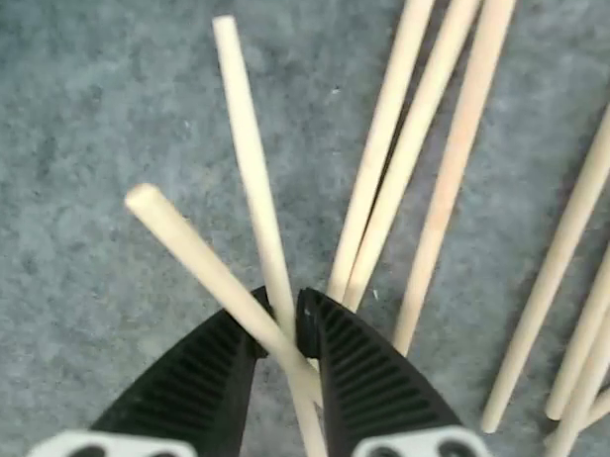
Which object, pixel <515, 349> or pixel <192, 238>, has more distance to the camera?
[A] pixel <192, 238>
[B] pixel <515, 349>
=> [B] pixel <515, 349>
Does pixel <14, 189> sit beyond the 20 centimetres mark from the camera?
[A] No
[B] Yes
=> [A] No
Find which of pixel <497, 272> and pixel <197, 246> lies farther from the camera.
[A] pixel <497, 272>
[B] pixel <197, 246>
=> [A] pixel <497, 272>
What's the camera depth reading for pixel <109, 61>?
[A] 16 centimetres
[B] 11 centimetres
=> [B] 11 centimetres
From the camera, how far is pixel <188, 185>?
[A] 6 centimetres
[B] 3 centimetres
[C] 12 centimetres
[D] 24 centimetres
=> [C] 12 centimetres
How much is the distance from pixel <497, 272> to pixel <188, 185>?
[A] 18 centimetres
[B] 9 centimetres
=> [B] 9 centimetres
